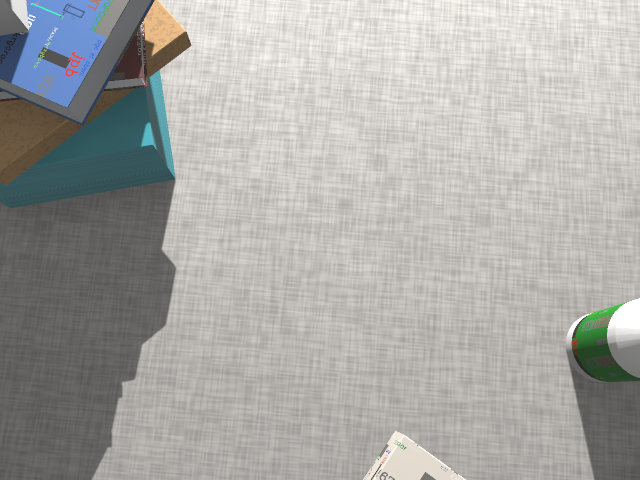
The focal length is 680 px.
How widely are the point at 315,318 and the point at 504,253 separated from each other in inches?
7.29

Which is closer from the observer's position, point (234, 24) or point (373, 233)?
point (373, 233)

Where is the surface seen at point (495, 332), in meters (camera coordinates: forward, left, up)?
(0.614, -0.158, -0.084)

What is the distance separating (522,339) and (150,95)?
1.292 ft

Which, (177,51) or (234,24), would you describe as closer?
(177,51)

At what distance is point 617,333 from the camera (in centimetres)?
50.7

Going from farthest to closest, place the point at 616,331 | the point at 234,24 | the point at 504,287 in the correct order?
the point at 234,24
the point at 504,287
the point at 616,331

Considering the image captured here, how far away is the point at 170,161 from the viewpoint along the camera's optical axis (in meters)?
0.633

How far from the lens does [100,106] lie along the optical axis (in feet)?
1.817

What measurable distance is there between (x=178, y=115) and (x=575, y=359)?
1.413 feet

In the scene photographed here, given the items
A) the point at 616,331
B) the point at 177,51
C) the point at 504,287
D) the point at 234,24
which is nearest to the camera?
the point at 616,331

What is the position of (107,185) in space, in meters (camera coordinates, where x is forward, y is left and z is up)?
(0.627, 0.196, 0.050)

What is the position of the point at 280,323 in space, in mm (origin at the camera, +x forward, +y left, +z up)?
(615, 36, -76)

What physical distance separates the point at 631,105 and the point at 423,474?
40.8cm

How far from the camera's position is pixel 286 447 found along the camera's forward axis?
1.939 feet

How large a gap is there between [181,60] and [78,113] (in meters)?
0.192

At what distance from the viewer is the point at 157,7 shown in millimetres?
559

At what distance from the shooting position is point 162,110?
0.640m

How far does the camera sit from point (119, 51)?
52.6cm

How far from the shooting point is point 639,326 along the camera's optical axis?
0.493 m

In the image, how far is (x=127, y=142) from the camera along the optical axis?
55.8cm

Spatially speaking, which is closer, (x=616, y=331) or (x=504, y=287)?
(x=616, y=331)

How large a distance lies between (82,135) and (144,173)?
7.1 cm
